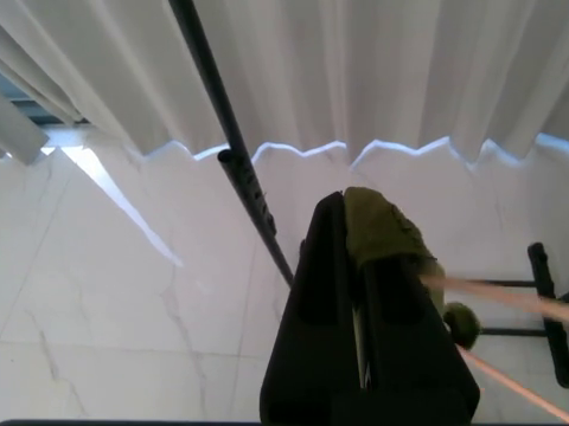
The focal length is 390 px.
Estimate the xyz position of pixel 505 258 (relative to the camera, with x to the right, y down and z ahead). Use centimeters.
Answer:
(69.4, 14.4, 114.9)

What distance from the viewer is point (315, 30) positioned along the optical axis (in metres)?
1.029

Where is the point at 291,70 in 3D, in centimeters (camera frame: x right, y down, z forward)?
(2.4, -42.4, 114.4)

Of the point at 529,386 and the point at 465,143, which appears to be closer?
the point at 529,386

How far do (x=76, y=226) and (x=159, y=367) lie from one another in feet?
2.099

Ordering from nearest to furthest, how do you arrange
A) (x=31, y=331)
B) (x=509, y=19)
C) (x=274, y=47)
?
(x=509, y=19) → (x=274, y=47) → (x=31, y=331)

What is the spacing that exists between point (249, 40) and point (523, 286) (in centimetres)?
107.2

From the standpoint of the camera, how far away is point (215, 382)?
1.116 meters

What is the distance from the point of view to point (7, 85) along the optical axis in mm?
1503

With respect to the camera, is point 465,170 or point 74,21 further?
point 465,170

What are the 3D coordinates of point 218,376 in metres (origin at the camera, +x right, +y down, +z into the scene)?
(-0.186, 0.477, 1.125)

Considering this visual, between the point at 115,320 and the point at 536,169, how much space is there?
1.499 meters

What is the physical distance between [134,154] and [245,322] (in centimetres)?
84.3

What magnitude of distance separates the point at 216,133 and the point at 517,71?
0.996 meters

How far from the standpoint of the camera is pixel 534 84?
3.440 ft

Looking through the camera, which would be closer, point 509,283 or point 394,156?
point 509,283

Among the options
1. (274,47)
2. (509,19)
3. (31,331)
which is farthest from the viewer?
(31,331)

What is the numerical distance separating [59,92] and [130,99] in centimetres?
31.2

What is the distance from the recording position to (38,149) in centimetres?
165.3

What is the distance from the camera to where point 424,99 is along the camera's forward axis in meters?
1.164

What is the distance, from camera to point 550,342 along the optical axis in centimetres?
99.9

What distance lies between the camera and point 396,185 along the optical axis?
1337mm

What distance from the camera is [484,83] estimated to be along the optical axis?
106.7 centimetres
